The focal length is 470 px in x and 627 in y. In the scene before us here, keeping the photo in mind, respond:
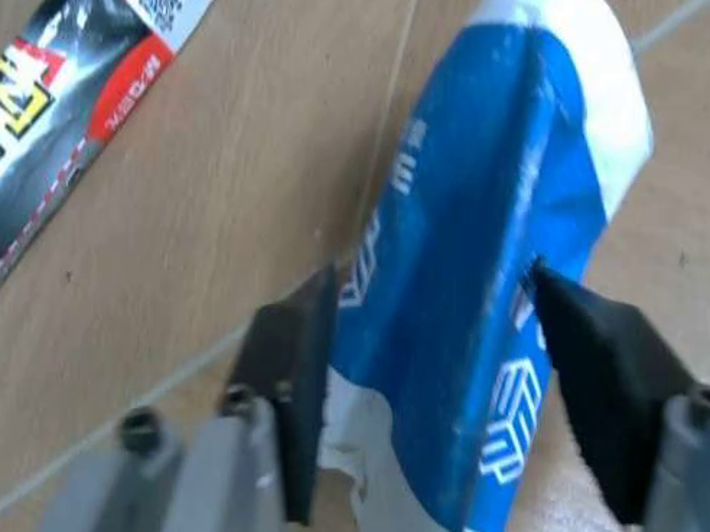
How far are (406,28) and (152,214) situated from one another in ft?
0.394

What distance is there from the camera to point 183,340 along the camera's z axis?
0.626 feet

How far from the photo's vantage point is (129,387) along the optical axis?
193 mm

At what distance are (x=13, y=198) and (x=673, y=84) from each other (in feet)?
0.846

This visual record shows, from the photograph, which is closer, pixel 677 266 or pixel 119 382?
pixel 677 266

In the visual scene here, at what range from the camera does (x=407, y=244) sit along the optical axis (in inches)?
5.56

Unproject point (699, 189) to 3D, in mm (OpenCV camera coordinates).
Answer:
(124, -21, 159)

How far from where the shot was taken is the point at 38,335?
0.205 m

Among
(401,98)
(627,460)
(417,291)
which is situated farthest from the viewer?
(401,98)

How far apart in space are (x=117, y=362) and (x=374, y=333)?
0.383 ft

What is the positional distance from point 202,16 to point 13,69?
72mm

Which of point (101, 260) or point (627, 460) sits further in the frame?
point (101, 260)

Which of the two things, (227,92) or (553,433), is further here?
(227,92)

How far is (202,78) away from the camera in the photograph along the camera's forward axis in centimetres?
20.7

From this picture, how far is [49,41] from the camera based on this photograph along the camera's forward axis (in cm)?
18.5

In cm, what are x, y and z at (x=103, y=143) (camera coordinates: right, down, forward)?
(-10.7, -3.9, 20.9)

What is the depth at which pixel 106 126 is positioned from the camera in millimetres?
206

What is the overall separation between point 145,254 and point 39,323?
0.171 ft

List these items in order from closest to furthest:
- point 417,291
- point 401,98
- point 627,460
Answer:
1. point 627,460
2. point 417,291
3. point 401,98

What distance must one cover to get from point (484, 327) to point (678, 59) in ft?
0.393

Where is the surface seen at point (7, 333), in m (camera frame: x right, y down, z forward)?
(-0.149, 0.022, 0.209)

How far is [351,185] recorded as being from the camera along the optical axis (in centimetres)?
18.6

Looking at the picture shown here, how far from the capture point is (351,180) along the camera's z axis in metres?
0.186
